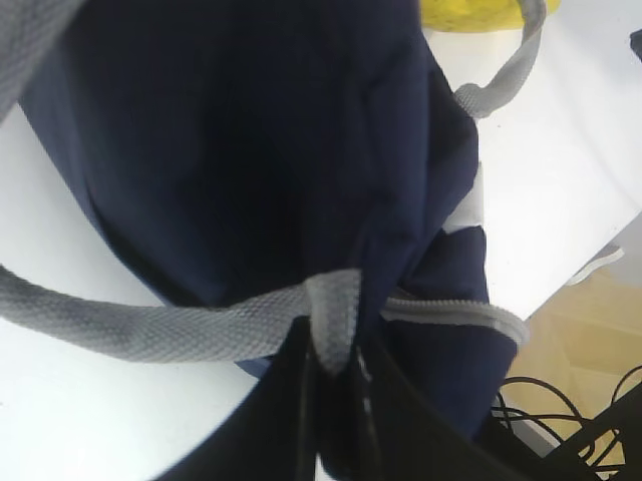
Input: In this picture, how far from the camera is the grey strap handle at pixel (332, 322)?
Output: approximately 4.2 inches
